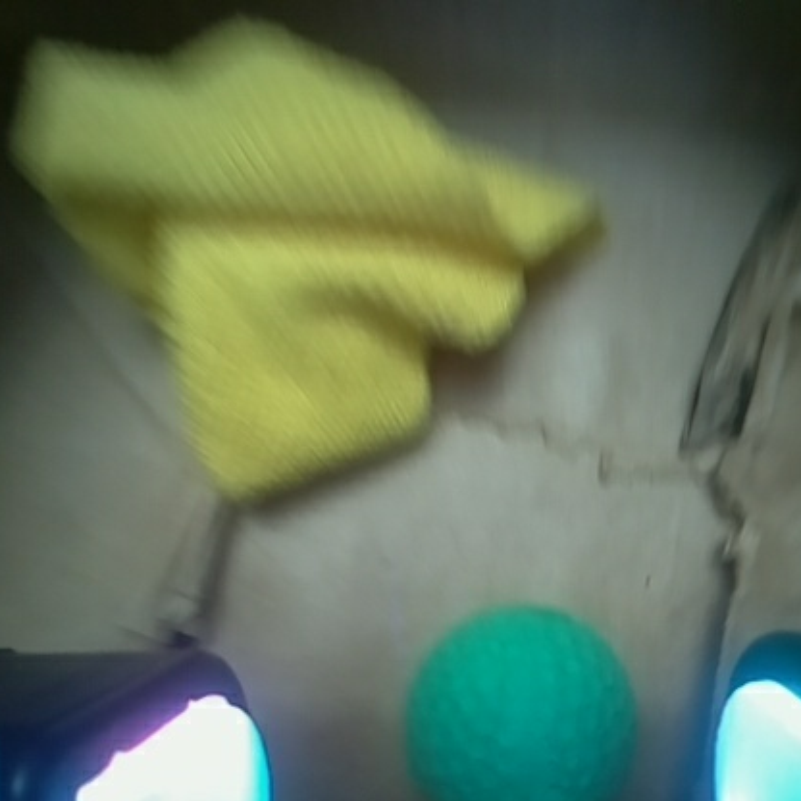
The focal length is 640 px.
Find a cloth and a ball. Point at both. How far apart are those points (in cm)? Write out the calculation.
Cloth: pixel (297, 270), depth ≈ 9.7 cm
Ball: pixel (522, 724), depth ≈ 9.6 cm
Gap across the image ≈ 7.8 cm
Depth gap = 9.7 - 9.6 = 0.1 cm
Total distance = √(gap across the image² + depth gap²) = √(7.8² + 0.1²) = 7.8 cm
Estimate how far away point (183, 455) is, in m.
0.125
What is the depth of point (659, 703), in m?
0.127
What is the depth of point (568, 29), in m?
0.127
